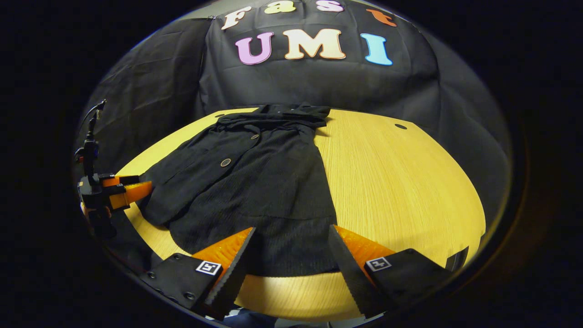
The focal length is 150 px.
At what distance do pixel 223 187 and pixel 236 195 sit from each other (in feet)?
0.090

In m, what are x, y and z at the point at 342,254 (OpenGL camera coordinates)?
(0.043, -0.069, -0.099)

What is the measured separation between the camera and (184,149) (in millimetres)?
324

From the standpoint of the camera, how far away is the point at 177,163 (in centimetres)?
26.8

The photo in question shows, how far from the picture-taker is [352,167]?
0.818 ft

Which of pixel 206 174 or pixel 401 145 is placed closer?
pixel 206 174

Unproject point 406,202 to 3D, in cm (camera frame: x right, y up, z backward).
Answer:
(17.9, -4.1, -17.4)

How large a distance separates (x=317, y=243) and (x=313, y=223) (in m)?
0.027

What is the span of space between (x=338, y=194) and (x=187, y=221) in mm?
210

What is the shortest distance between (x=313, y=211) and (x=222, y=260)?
123mm

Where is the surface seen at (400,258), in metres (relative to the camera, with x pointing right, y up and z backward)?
(0.072, -0.059, -0.062)

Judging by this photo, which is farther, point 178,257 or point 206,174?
point 206,174

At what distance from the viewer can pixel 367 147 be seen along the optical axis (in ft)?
1.005

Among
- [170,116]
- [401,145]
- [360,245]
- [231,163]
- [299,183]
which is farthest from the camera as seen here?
[170,116]

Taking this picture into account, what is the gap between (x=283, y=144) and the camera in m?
0.315

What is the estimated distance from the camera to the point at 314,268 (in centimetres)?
12.0

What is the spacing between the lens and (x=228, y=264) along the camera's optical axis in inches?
3.14

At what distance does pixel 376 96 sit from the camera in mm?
645

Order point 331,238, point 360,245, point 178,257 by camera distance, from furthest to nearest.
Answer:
point 331,238 → point 360,245 → point 178,257

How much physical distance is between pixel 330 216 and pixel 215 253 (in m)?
0.132

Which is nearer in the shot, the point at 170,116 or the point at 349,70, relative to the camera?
the point at 349,70

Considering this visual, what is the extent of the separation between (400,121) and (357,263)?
28.76 inches

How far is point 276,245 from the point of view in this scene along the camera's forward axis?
0.463 feet
